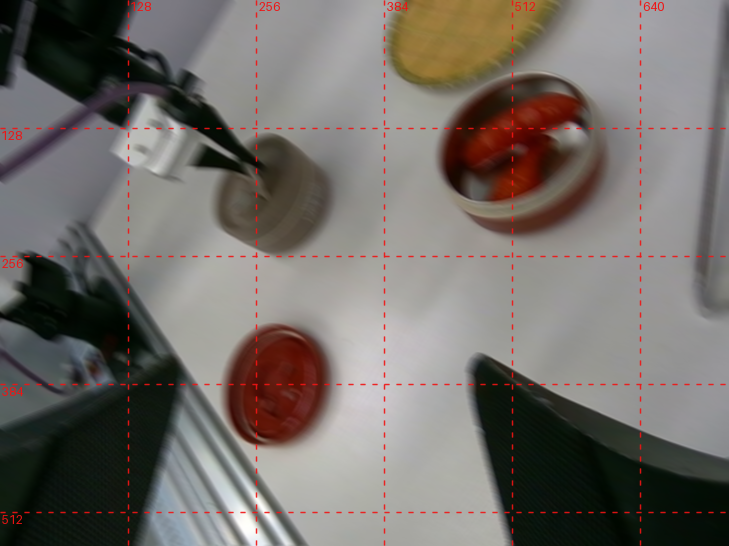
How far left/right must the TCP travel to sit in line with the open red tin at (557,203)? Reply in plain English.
The side offset from the fingertips to the open red tin at (557,203) works out to 16.0 cm to the right.

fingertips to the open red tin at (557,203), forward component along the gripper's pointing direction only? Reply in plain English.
Along the gripper's pointing direction, the open red tin at (557,203) lies ahead of the fingertips by 18.6 cm.

